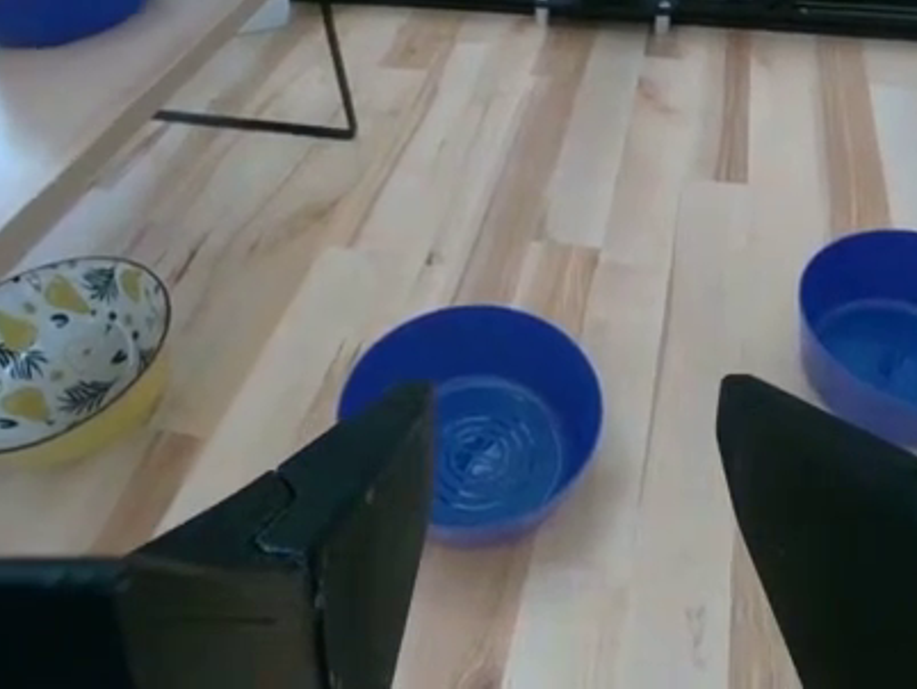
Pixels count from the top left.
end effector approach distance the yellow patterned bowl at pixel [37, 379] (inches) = 10.1
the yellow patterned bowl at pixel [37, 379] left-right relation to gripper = left
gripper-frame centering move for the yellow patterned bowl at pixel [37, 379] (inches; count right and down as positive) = (-10.6, 5.0)
